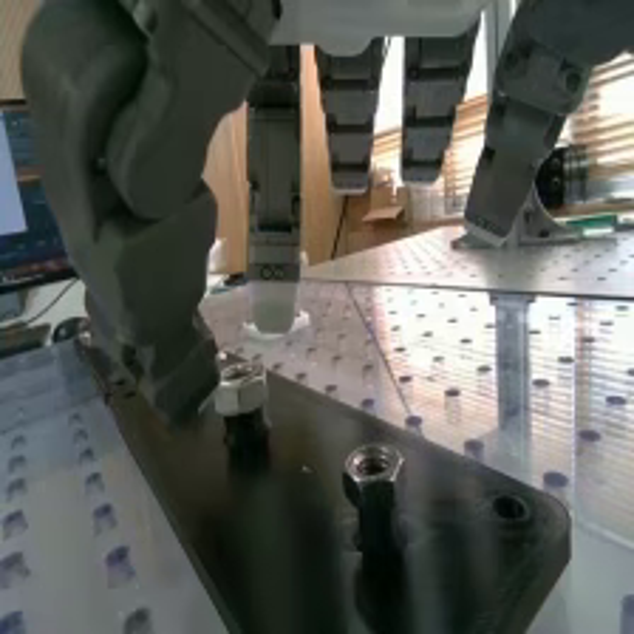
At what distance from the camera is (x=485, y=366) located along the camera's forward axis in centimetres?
17.7

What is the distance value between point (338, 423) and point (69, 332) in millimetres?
698

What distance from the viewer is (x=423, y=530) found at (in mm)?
90

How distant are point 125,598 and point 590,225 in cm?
48.4

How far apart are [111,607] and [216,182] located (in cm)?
285.4

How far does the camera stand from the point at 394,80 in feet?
10.891

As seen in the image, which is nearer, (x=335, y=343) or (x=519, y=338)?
(x=519, y=338)

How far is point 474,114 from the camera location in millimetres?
2710

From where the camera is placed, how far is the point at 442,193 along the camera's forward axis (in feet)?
9.570

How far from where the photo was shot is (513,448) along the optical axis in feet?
0.399

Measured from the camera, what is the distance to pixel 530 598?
7.4cm

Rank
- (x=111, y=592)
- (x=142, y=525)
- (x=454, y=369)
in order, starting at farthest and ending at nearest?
1. (x=454, y=369)
2. (x=142, y=525)
3. (x=111, y=592)

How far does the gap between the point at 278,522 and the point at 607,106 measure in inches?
101.18

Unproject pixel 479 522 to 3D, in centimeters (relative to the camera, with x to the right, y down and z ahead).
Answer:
(3.7, 3.6, 8.9)

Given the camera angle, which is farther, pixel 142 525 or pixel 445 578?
pixel 142 525

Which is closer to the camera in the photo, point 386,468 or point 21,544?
point 386,468

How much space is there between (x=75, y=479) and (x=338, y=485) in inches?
4.32

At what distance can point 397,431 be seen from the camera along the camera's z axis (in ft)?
0.422

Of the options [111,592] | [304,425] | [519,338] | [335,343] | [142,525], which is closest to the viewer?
[111,592]

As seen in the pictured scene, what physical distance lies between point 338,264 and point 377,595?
49.3 cm

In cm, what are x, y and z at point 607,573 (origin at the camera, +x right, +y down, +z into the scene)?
(6.0, 4.1, 8.0)

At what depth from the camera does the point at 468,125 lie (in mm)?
2748

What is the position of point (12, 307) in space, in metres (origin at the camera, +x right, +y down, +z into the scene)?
(-0.915, -0.019, 1.141)
